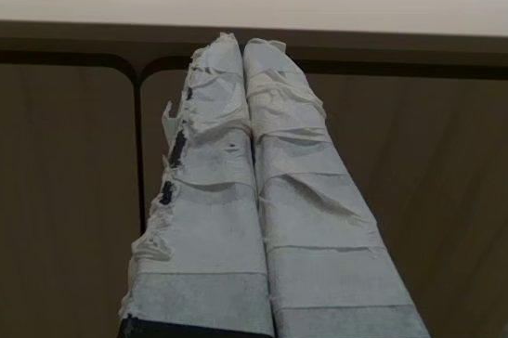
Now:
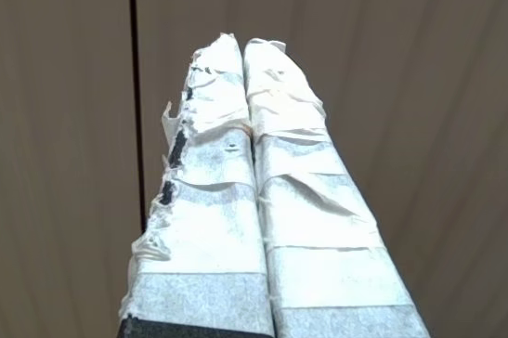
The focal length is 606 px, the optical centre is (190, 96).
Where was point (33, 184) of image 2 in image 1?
out of view
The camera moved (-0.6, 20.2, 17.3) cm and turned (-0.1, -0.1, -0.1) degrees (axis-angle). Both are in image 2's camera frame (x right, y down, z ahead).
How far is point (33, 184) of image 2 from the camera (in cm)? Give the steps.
Same point in image 1: out of view, so can't triangulate
Depth by eye ≈ 52.0 cm
